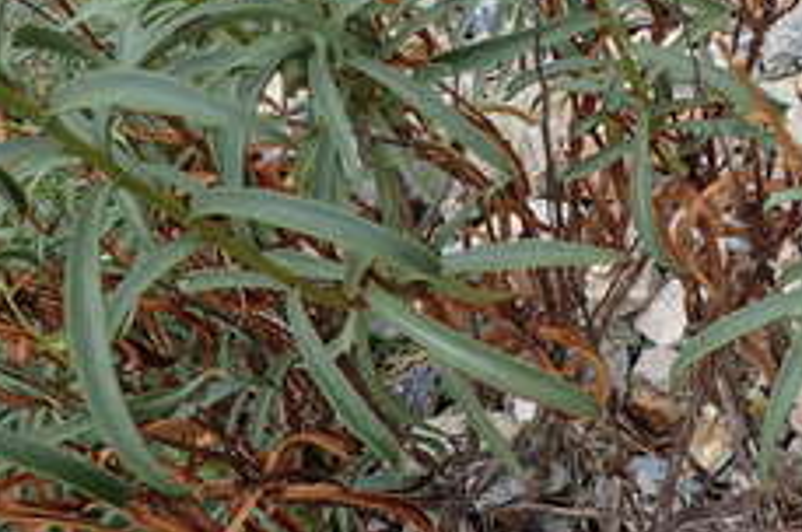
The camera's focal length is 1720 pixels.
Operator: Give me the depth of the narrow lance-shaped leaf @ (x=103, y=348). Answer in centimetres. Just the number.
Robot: 55.1
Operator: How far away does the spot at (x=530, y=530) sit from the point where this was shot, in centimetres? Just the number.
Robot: 96.4
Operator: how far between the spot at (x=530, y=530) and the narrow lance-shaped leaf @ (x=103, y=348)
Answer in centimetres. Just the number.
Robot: 45.9
